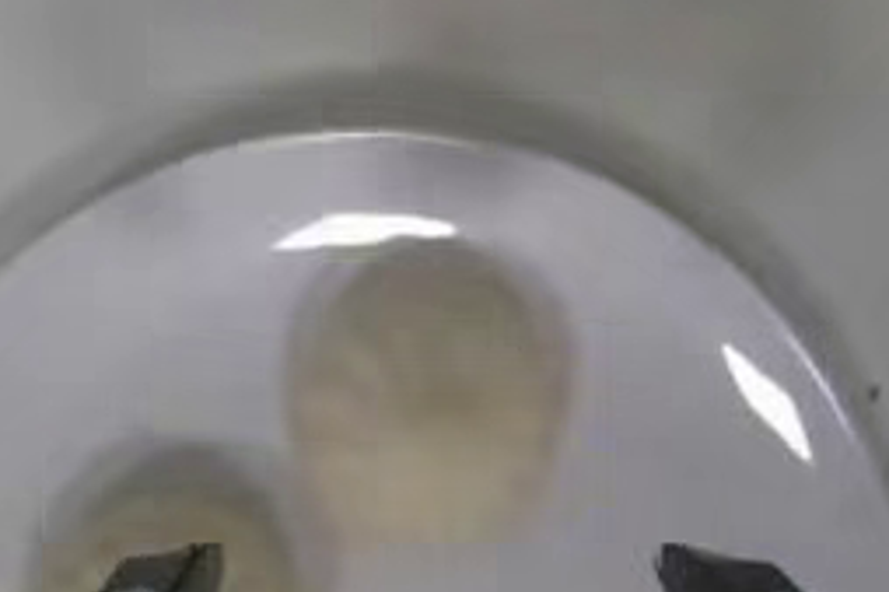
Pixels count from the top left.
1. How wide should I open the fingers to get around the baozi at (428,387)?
8.4 cm
